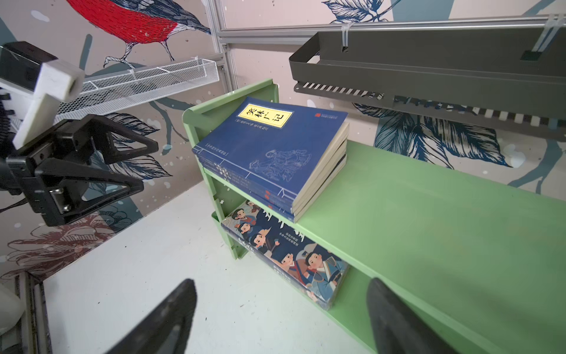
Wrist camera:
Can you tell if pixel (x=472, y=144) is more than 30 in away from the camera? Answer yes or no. no
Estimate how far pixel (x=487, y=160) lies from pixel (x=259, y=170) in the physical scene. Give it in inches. 18.2 in
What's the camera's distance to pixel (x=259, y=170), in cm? 23.6 cm
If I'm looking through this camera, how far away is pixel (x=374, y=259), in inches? 7.3 in
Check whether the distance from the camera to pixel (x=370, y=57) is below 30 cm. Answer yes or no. no
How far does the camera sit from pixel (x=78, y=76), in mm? 205 mm
